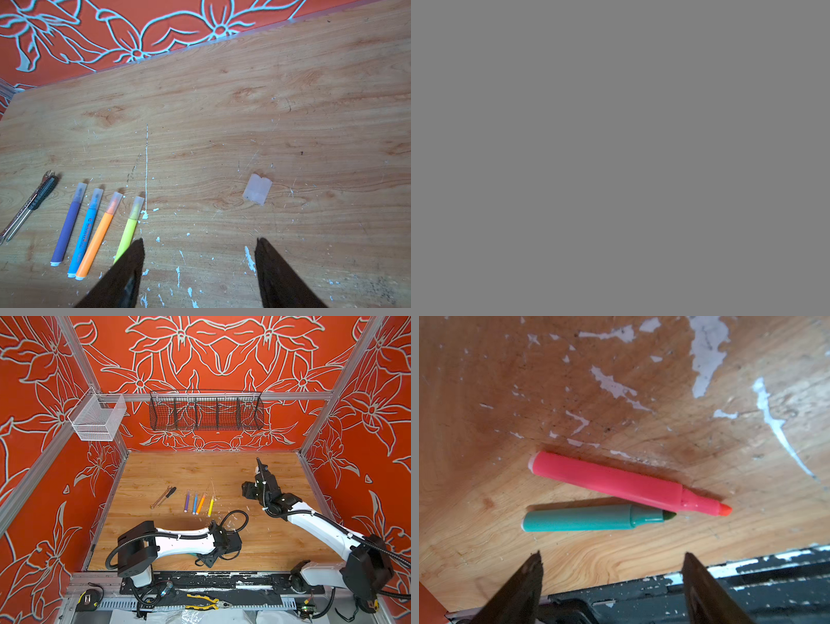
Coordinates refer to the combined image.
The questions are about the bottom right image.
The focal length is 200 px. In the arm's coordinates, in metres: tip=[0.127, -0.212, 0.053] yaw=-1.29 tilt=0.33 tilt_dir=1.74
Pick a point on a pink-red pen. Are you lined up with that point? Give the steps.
Pink-red pen: pixel (616, 483)
Going straight down, the gripper lands at: (627, 512)
Offset right in the picture ≈ -0.007 m
Offset up in the picture ≈ 0.020 m
Picture right, in the arm's axes = (cos(yaw), sin(yaw)) = (cos(-1.29), sin(-1.29)) = (0.277, -0.961)
Picture up, in the arm's axes = (-sin(yaw), cos(yaw)) = (0.961, 0.277)
Move = offset right · picture right + offset up · picture up = -0.007 · (0.277, -0.961) + 0.020 · (0.961, 0.277) = (0.017, 0.012) m
New position = tip + move = (0.127, -0.212) + (0.017, 0.012) = (0.144, -0.200) m
Length of the move = √(0.017² + 0.012²) = 0.021 m
Lined up (within 0.02 m)? 0.021 ≥ 0.02, so no
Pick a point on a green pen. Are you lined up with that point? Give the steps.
Green pen: pixel (585, 518)
Going straight down, the gripper lands at: (627, 512)
Offset right in the picture ≈ -0.030 m
Offset up in the picture ≈ -0.012 m
Picture right, in the arm's axes = (cos(yaw), sin(yaw)) = (cos(-1.29), sin(-1.29)) = (0.277, -0.961)
Picture up, in the arm's axes = (-sin(yaw), cos(yaw)) = (0.961, 0.277)
Move = offset right · picture right + offset up · picture up = -0.030 · (0.277, -0.961) + (-0.012) · (0.961, 0.277) = (-0.020, 0.026) m
New position = tip + move = (0.127, -0.212) + (-0.020, 0.026) = (0.107, -0.186) m
Length of the move = √((-0.020)² + 0.026²) = 0.033 m
Lined up (within 0.02 m)? 0.033 ≥ 0.02, so no
